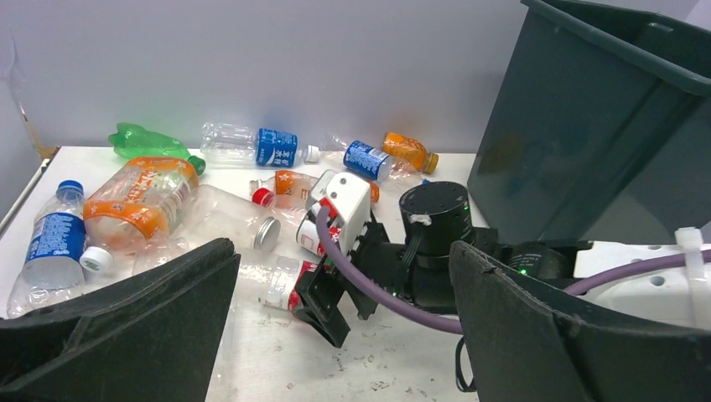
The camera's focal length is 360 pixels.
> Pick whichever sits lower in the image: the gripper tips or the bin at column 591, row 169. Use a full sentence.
The gripper tips are lower in the image.
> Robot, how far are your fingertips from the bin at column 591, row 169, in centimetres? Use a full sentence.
The distance separating the bin from the fingertips is 39.9 cm.
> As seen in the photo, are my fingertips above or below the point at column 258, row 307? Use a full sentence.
The fingertips appear above the point at column 258, row 307 in the photo.
